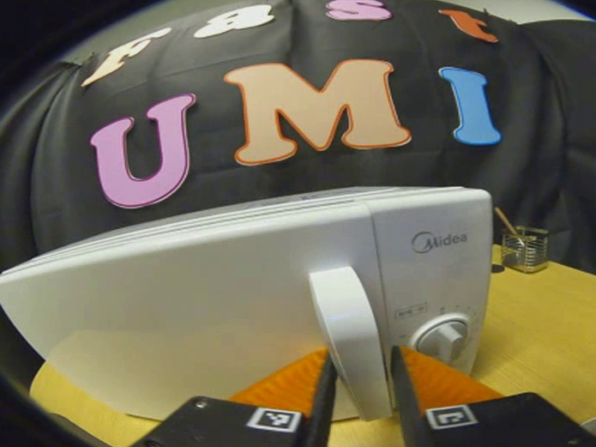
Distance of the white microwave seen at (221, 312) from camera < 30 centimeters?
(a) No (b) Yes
(b)

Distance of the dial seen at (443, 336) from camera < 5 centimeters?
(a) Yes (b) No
(b)

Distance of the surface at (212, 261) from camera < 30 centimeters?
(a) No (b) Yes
(b)

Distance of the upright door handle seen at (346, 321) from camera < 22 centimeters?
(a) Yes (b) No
(a)

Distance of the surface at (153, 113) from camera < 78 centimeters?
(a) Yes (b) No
(a)

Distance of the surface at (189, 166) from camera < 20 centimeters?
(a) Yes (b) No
(b)

